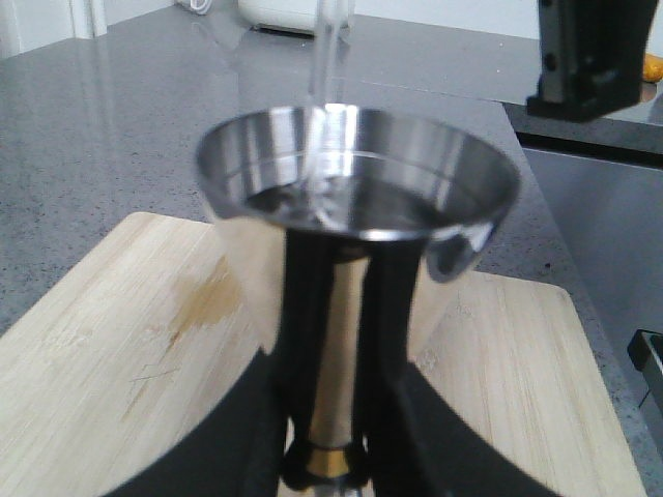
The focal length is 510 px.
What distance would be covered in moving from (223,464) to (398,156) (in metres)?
0.059

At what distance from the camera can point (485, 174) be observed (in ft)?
0.275

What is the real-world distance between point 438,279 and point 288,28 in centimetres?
93.2

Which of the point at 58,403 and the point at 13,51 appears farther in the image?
the point at 13,51

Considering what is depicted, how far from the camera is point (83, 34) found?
75.6 cm

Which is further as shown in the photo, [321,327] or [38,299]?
[38,299]

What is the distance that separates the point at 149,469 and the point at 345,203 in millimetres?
55

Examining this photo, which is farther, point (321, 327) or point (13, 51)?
point (13, 51)

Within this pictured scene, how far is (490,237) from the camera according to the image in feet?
0.223

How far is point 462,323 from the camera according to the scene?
272 mm

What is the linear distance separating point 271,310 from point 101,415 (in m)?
0.168

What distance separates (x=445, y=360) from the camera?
0.247 meters

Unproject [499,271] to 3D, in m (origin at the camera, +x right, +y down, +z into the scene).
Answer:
(0.116, 0.030, 0.353)

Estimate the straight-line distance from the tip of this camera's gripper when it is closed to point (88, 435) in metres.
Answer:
0.129

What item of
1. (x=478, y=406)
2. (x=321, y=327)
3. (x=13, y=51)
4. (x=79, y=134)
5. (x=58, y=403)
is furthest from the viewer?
(x=13, y=51)

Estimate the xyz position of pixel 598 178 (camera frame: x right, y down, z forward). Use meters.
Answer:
(0.389, -0.072, 0.752)

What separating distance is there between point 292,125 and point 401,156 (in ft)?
0.069

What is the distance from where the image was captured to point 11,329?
23.5cm

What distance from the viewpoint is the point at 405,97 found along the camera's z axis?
0.687 m

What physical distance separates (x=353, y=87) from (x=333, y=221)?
634 mm

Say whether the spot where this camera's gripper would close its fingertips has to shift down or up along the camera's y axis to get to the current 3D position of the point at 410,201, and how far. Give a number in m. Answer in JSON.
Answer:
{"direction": "up", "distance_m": 0.038}

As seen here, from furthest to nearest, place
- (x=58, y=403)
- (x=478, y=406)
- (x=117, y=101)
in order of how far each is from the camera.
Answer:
(x=117, y=101)
(x=478, y=406)
(x=58, y=403)

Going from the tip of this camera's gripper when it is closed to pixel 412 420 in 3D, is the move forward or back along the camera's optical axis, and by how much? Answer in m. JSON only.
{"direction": "back", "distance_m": 0.036}

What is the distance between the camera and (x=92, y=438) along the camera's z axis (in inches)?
7.62

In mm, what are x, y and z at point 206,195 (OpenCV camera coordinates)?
(-16, -4, 66)

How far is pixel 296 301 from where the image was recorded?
0.066 metres

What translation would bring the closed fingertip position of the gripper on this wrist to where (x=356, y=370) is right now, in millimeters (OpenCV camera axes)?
(4, -12, -40)
